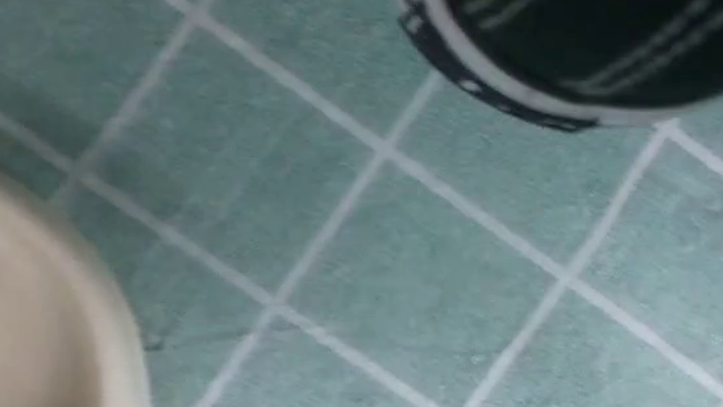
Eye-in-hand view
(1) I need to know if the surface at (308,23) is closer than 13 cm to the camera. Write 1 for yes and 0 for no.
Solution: 0
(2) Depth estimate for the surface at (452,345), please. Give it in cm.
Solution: It's roughly 25.3 cm from the lens.
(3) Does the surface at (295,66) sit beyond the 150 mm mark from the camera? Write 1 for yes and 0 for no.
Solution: 1
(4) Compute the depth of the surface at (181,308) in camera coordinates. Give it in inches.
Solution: The surface at (181,308) sits about 9.7 in away.
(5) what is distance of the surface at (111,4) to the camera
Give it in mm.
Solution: I'd say 249 mm.
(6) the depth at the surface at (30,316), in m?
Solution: The depth is 0.228 m.
